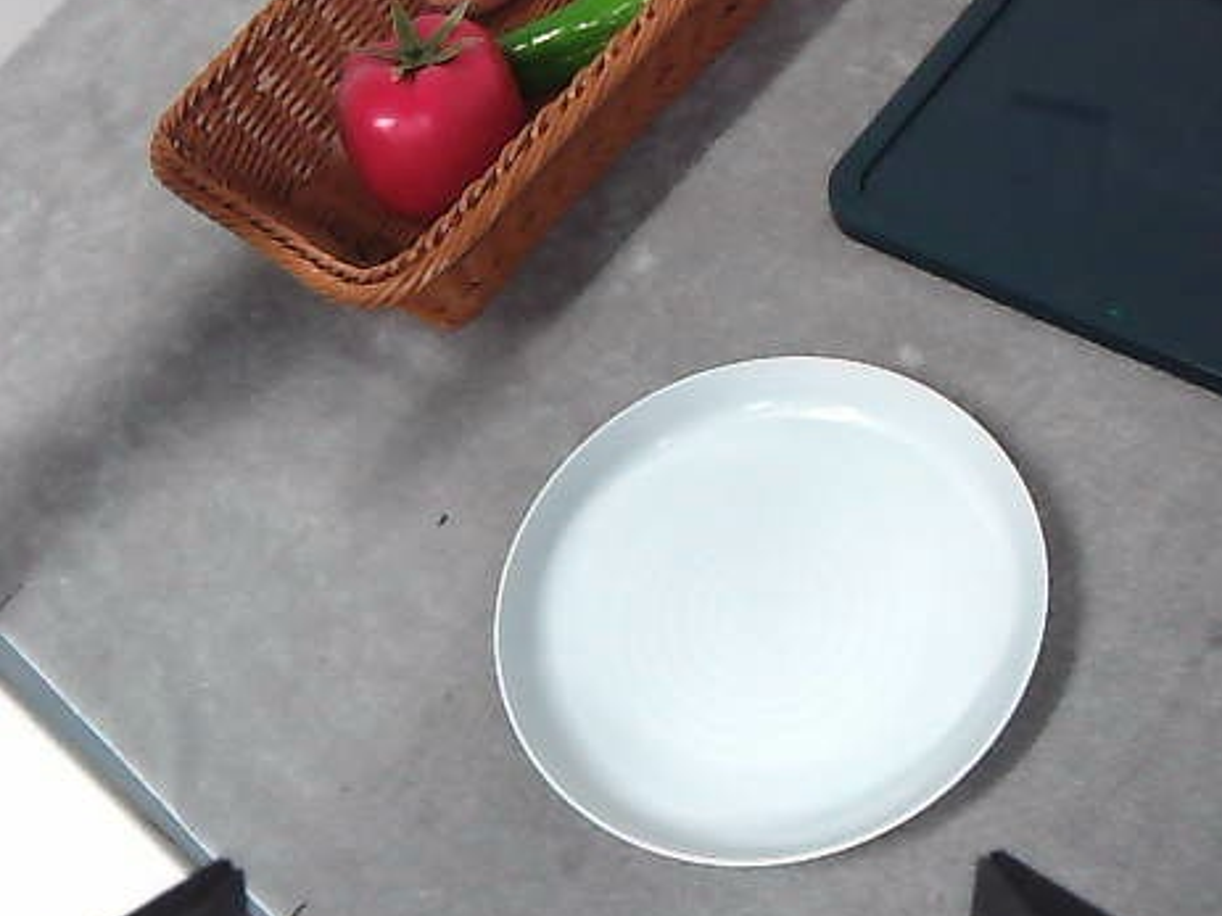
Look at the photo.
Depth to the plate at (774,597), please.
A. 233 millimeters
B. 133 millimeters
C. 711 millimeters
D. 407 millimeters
D.

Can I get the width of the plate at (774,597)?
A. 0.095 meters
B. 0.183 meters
B.

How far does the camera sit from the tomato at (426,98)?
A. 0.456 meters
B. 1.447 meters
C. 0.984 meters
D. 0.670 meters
A.

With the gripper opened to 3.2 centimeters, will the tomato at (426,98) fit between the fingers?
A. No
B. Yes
A.

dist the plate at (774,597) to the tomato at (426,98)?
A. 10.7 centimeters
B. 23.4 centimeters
B.

